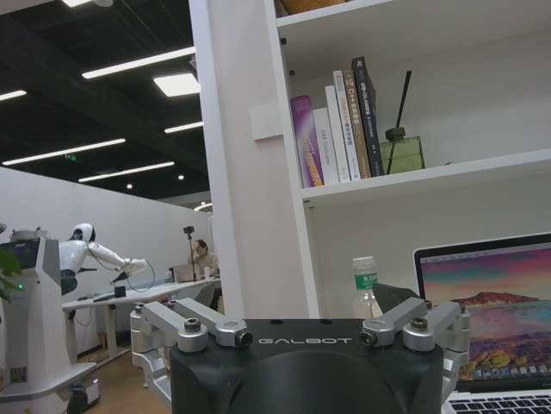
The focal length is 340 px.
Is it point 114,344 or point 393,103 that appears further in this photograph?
point 114,344

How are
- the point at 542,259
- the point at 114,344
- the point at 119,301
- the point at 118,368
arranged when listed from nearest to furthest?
the point at 542,259 → the point at 119,301 → the point at 118,368 → the point at 114,344

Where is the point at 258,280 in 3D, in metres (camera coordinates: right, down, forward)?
(-0.042, 0.181, 0.875)

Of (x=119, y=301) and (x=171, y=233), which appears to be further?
(x=171, y=233)

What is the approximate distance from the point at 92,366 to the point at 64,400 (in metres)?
0.290

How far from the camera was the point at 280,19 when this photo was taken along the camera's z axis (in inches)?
26.12

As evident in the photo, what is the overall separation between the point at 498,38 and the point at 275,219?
69.7cm

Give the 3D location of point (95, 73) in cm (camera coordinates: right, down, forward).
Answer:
(-232.5, -176.7, 434.9)

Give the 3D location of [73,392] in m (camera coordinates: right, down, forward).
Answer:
(-1.382, 1.246, 2.306)

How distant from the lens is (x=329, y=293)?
83.3cm

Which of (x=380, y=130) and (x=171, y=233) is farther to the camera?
(x=171, y=233)

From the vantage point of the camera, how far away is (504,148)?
0.794 m

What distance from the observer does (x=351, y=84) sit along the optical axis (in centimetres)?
68.1

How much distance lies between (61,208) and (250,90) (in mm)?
3903

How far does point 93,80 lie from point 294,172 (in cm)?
515.6

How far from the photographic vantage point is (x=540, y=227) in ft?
2.510

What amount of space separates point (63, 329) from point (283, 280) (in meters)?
2.191

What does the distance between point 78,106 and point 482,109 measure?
538.1cm

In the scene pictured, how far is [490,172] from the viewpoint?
2.004ft

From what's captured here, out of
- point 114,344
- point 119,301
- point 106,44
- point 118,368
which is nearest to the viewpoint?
point 119,301

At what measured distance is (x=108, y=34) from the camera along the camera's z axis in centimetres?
425.8

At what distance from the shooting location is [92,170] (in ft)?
21.804

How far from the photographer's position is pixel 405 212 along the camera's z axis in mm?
818
